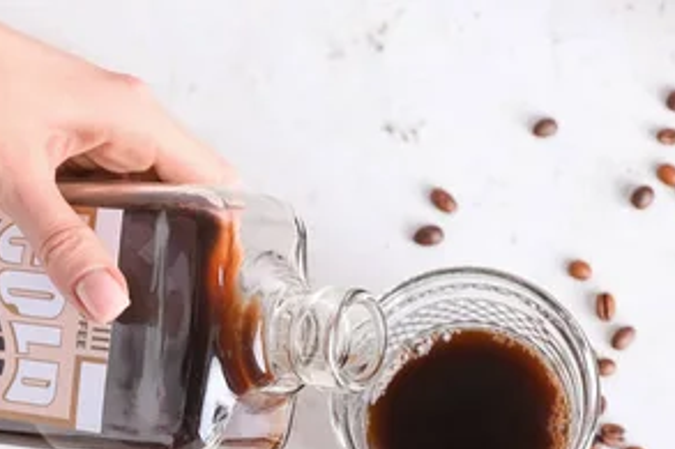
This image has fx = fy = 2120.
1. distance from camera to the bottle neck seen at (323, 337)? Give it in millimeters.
620 mm
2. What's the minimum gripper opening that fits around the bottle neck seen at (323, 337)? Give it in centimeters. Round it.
3 cm
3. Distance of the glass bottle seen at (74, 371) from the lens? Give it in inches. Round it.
25 in
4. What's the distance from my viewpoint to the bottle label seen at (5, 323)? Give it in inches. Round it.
25 in
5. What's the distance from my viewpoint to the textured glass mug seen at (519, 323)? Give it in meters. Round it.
0.71 m
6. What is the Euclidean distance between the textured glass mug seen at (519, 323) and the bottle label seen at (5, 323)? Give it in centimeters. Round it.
17 cm
